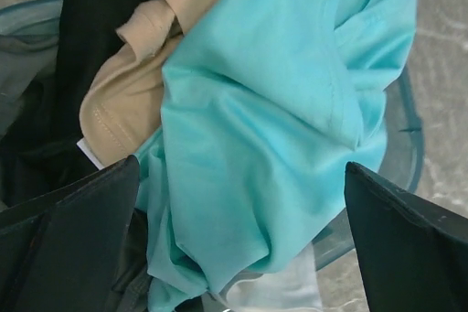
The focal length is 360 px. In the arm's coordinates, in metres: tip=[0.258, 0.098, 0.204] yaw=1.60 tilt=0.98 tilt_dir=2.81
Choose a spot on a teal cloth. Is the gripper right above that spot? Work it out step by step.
Teal cloth: pixel (277, 80)
Spot straight below the gripper: (185, 154)
Error right in the picture ≈ 0.039 m
Error up in the picture ≈ 0.045 m
Picture right, in the arm's axes = (cos(yaw), sin(yaw)) = (cos(1.60), sin(1.60)) = (-0.029, 1.000)
Picture up, in the arm's axes = (-sin(yaw), cos(yaw)) = (-1.000, -0.029)
Move = error right × picture right + error up × picture up = 0.039 × (-0.029, 1.000) + 0.045 × (-1.000, -0.029) = (-0.046, 0.038) m
New position = tip + move = (0.258, 0.098) + (-0.046, 0.038) = (0.212, 0.136) m
Length of the move = √((-0.046)² + 0.038²) = 0.060 m
Lined up (within 0.02 m)? 0.060 ≥ 0.02, so no
